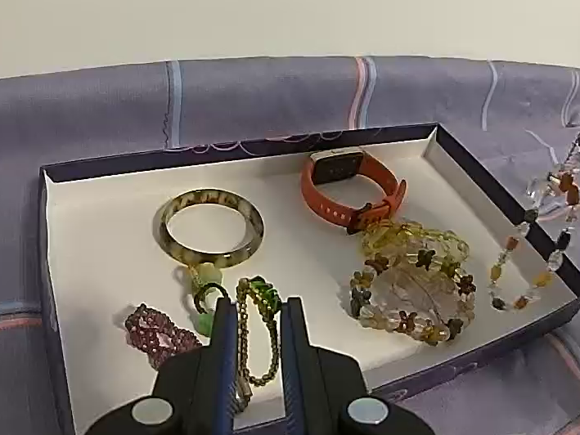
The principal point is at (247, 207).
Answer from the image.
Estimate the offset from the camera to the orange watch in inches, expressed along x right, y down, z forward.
1.9, -0.6, 13.4
